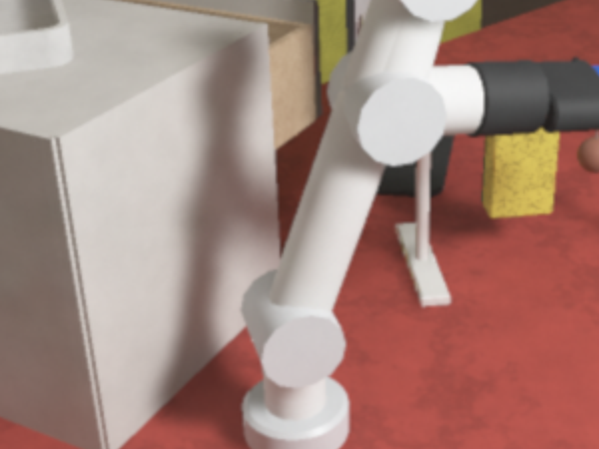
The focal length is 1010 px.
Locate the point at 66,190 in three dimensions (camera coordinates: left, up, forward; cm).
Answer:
(17.2, 2.6, 76.2)

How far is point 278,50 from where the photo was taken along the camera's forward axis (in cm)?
101.4

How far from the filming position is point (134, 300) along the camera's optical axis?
0.87 m

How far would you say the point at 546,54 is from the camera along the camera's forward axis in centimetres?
170.9

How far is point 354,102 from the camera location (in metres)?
0.73

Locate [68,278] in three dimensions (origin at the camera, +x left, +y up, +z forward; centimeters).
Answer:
(17.9, -4.2, 80.2)

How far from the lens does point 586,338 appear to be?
3.290 feet

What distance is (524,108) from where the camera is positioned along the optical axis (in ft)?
2.53

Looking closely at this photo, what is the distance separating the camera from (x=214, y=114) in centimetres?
91.0

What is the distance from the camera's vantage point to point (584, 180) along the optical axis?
4.259 ft

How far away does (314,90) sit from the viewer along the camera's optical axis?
1.10 m
